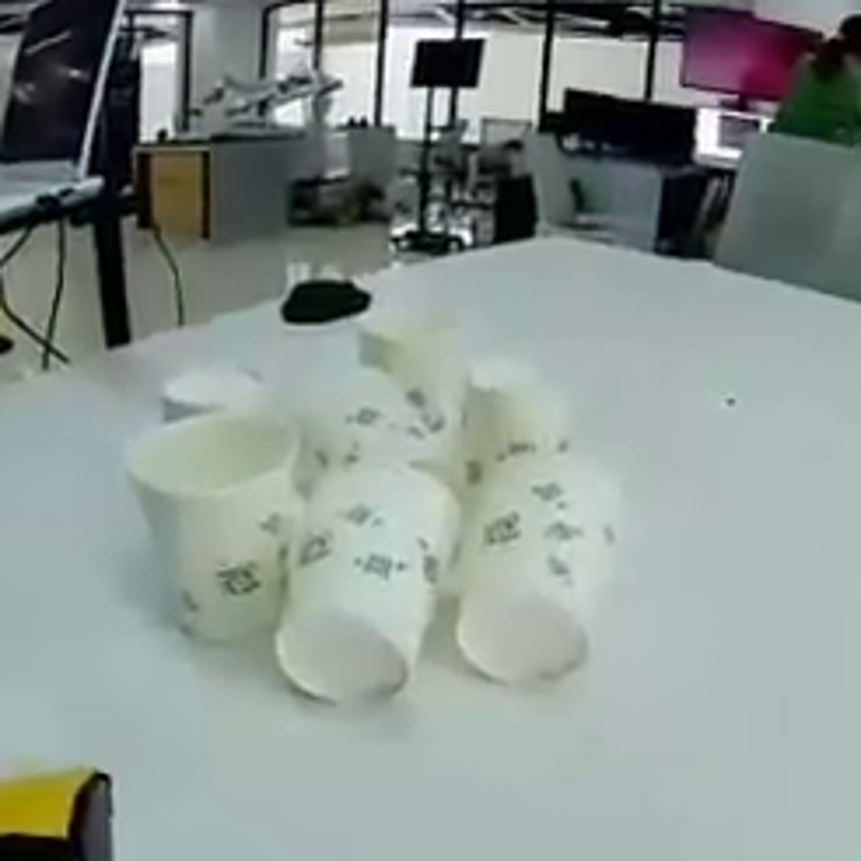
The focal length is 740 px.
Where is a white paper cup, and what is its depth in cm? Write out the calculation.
Position in the image: (376, 523)
Endpoints: (340, 700), (392, 468)
Span in pixels = √((392 − 340)² + (700 − 468)²) = 238 px
Actual span ≈ 10.0 cm
Distance = focal length × actual span ÷ span in pixels = 740 × 10.0 ÷ 238 = 31.1 cm
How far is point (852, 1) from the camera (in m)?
4.07
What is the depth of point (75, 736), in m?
0.24
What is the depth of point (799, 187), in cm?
149.9
